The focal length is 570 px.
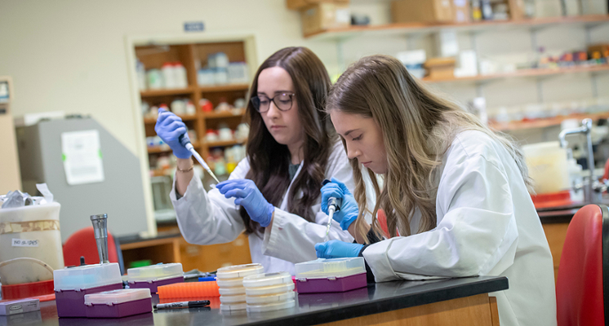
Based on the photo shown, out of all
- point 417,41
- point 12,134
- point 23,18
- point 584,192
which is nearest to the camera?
point 584,192

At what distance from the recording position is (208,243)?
6.47ft

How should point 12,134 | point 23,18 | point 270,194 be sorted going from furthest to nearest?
point 23,18 > point 12,134 > point 270,194

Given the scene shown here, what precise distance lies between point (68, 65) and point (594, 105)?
4.83 meters

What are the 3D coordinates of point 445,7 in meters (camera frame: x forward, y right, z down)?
(5.02, 1.24, -1.37)

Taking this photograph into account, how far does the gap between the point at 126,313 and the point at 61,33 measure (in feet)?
13.0

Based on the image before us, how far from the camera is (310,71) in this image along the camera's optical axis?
6.07 ft

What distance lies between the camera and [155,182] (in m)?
5.20

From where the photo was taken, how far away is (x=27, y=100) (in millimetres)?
4281

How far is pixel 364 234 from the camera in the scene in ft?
4.72

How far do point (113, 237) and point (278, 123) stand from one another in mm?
920

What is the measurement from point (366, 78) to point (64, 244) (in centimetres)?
150

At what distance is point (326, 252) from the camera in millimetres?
1269

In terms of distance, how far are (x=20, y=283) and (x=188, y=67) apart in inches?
162

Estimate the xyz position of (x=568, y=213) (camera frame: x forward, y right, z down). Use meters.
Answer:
(2.44, 1.13, 0.21)

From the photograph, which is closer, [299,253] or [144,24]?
[299,253]

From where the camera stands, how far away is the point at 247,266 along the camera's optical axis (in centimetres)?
109

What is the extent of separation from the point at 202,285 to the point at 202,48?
4499 mm

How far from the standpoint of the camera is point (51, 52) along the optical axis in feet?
14.4

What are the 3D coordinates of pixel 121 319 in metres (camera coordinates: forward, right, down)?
(0.99, -0.32, 0.27)

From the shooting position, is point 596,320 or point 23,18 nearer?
point 596,320

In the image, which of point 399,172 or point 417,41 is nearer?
point 399,172

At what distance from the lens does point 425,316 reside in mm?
940
